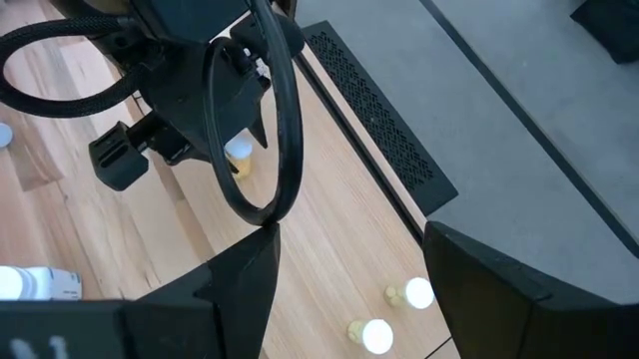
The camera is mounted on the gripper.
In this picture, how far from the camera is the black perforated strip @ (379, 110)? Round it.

84 cm

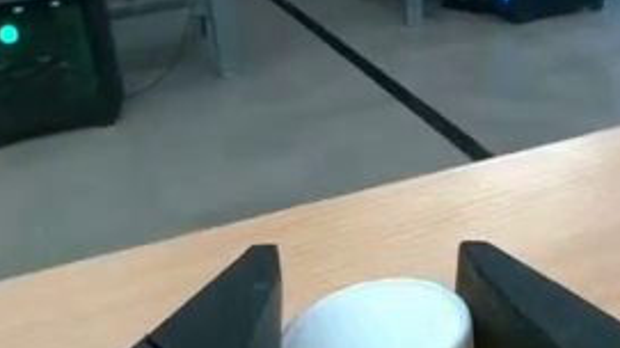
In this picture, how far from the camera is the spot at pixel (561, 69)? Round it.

274 cm

